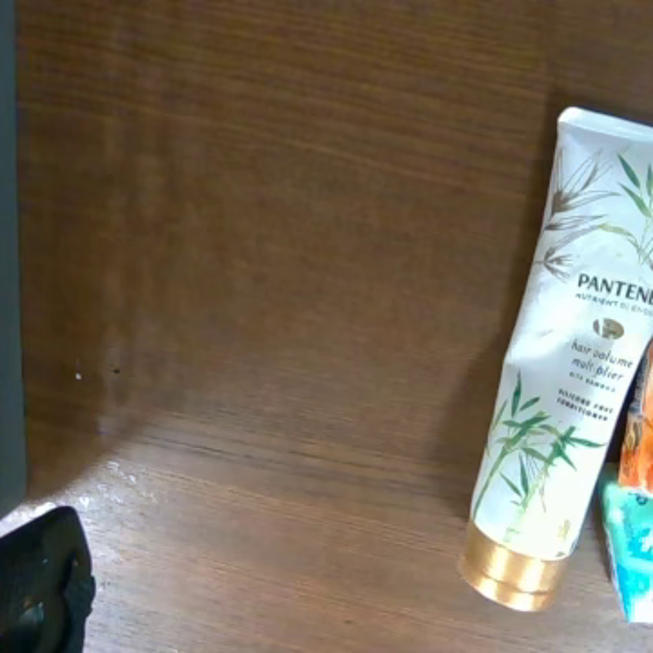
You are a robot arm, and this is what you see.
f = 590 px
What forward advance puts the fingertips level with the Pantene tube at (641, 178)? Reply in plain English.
Estimated 16.7 centimeters.

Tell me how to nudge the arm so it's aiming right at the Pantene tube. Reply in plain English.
Move the gripper 10.4 centimeters right and 2.3 centimeters up.

